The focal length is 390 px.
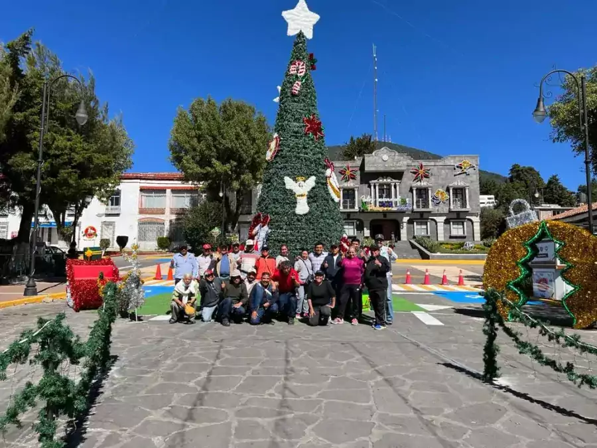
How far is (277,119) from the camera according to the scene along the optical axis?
1333 cm

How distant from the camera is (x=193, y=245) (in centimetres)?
3597

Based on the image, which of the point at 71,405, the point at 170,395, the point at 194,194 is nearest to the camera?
the point at 71,405

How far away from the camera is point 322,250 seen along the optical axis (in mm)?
9172

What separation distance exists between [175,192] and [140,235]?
576 cm

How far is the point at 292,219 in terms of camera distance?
12594 mm

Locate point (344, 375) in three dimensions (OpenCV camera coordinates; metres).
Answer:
(0.59, 1.94, 4.95)

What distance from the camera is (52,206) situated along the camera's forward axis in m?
16.6

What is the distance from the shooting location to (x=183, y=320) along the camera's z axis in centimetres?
829

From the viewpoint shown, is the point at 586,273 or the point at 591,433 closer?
the point at 591,433

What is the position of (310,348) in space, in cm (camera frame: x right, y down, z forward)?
(19, 201, 624)

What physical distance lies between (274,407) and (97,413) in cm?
175

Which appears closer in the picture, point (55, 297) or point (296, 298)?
point (296, 298)

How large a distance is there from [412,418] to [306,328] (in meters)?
4.16

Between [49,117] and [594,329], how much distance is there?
1843 cm

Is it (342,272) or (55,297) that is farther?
(55,297)

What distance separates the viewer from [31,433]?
345 centimetres

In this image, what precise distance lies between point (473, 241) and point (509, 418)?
3802cm

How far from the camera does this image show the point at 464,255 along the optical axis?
102 feet

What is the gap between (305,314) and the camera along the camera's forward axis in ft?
29.5

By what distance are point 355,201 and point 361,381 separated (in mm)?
35977

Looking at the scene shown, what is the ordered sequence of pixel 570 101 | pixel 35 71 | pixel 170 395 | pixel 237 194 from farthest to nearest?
pixel 237 194, pixel 570 101, pixel 35 71, pixel 170 395

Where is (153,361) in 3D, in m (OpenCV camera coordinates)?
(-2.07, 1.96, 5.53)
